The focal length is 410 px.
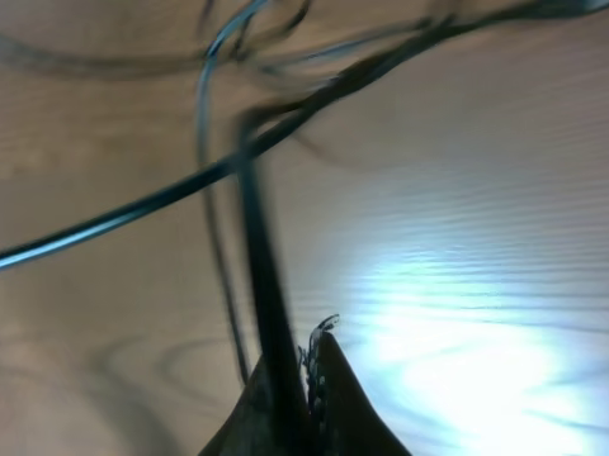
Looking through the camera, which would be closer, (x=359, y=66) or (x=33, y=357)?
(x=359, y=66)

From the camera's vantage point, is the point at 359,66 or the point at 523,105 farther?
the point at 359,66

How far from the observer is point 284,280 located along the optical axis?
315 mm

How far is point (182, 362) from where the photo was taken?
37.8 cm

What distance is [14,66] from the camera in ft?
1.239

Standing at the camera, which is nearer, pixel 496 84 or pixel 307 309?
pixel 496 84

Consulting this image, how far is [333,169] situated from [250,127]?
69 mm

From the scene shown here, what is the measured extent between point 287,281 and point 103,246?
0.192 metres

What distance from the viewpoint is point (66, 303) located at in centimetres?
42.6

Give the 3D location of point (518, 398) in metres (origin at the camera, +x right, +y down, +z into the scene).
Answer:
(0.137, 0.110, 0.267)

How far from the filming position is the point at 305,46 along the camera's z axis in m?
0.268

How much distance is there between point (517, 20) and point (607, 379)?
211mm

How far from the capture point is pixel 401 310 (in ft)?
0.931

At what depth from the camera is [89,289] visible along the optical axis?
1.332 feet

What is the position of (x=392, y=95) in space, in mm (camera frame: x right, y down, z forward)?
(54, -82, 254)

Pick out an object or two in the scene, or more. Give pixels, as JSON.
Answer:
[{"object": "black cable", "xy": [261, 241]}]

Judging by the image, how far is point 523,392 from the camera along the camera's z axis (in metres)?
0.264

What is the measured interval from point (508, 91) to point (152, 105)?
25.5cm
